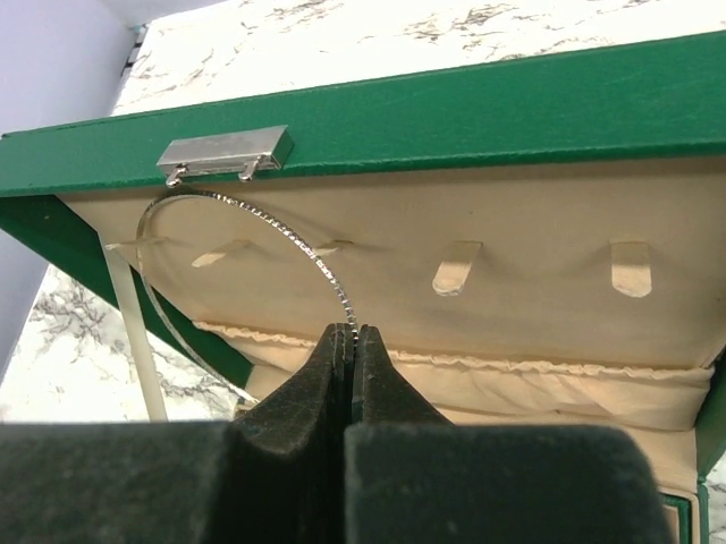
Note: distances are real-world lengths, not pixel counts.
direct distance point (646, 348)–point (125, 343) ... 15.7 inches
point (627, 82) camera depth ... 3.1 inches
viewer distance to point (125, 343) ... 16.6 inches
depth to point (608, 237) ... 4.7 inches
nearest to cam (point (575, 183)|point (390, 200)) ... point (575, 183)
point (233, 364) z distance from camera ... 10.7 inches
depth at point (646, 348) ... 6.0 inches
distance between point (608, 237) and point (390, 200) ... 2.2 inches
